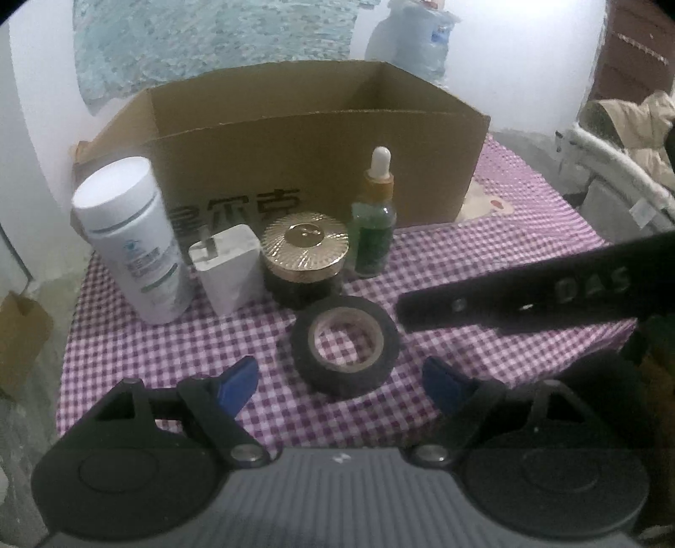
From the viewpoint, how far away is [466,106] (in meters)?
0.235

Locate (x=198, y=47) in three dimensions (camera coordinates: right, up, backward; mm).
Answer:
(-609, 1024, -951)

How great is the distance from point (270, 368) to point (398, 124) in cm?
19.2

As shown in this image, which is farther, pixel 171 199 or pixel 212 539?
pixel 171 199

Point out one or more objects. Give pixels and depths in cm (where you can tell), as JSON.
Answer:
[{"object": "black tape roll", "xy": [346, 346], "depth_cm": 20.9}, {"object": "small cardboard box", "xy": [20, 337]}, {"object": "white bottle", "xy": [130, 236], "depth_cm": 14.7}, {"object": "green dropper bottle", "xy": [375, 215], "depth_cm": 20.9}, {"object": "gold-lidded black jar", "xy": [303, 257], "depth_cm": 19.9}, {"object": "white charger block", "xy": [227, 270], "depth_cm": 19.2}]

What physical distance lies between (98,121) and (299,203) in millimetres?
1479

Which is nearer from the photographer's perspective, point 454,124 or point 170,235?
point 170,235

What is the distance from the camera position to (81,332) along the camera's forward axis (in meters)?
0.189

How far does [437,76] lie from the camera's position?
4.070 ft

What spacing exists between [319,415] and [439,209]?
0.217m

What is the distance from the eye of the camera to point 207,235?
0.184 meters

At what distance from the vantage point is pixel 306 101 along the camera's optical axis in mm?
358

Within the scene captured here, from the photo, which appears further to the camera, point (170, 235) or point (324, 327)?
point (324, 327)

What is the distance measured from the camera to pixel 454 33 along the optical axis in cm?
124.2

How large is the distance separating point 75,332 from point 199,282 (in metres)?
0.122

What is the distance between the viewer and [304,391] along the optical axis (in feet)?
0.609

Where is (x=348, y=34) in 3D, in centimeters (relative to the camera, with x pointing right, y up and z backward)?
(3.8, 120.3, -114.1)

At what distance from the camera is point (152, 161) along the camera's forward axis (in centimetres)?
16.6
